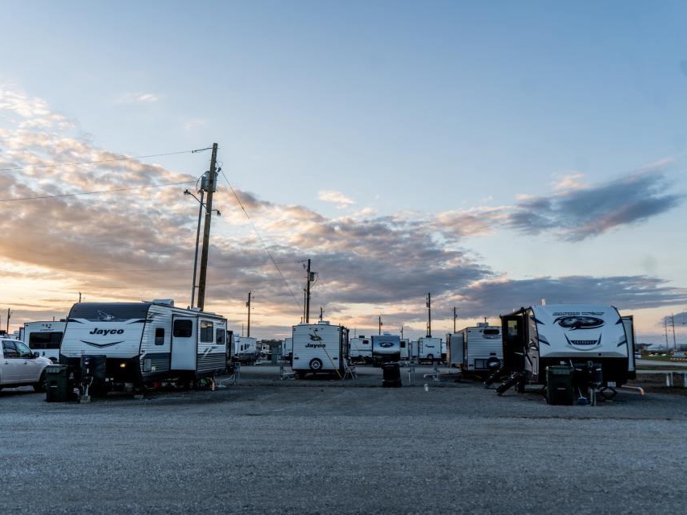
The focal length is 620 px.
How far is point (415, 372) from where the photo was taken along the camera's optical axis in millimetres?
42450

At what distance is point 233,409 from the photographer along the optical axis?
15203 millimetres

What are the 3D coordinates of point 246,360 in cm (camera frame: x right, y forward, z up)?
(-916, 5818, -968)

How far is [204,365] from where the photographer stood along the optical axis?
22.7 metres

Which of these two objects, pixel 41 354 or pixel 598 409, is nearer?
pixel 598 409

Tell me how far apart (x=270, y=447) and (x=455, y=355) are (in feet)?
85.3

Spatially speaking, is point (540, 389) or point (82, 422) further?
point (540, 389)

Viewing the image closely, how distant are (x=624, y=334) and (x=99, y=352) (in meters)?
16.2

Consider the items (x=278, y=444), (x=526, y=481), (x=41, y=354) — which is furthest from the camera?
(x=41, y=354)

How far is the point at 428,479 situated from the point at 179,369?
16.1 meters

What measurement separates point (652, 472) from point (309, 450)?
452cm

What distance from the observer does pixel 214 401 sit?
58.8ft

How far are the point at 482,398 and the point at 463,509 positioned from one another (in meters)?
14.0

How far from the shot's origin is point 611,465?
7956 mm

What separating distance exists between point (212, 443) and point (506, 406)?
9387mm

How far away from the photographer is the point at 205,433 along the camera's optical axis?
426 inches

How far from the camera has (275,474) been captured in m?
7.38

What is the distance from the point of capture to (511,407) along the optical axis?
16.2 m

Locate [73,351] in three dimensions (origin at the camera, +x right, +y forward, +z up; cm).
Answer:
(-830, 1904, -289)

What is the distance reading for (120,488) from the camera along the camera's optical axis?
22.0ft

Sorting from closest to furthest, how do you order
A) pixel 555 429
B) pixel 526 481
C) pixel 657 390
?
pixel 526 481 < pixel 555 429 < pixel 657 390

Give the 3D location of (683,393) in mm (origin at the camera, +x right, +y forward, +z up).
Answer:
(12413, 22535, -4962)
